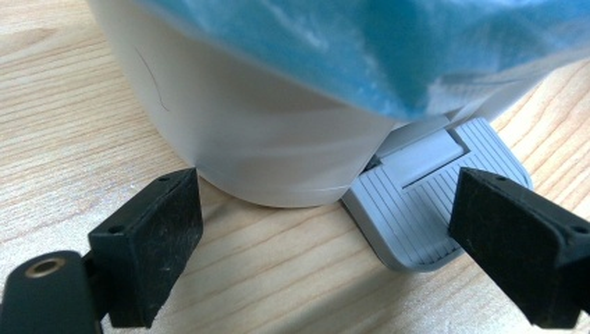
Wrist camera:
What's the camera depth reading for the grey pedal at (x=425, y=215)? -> approx. 104 mm
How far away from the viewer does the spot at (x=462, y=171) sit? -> approx. 83 mm
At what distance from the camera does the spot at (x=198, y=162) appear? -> approx. 87 mm
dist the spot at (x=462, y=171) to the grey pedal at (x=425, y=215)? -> approx. 26 mm
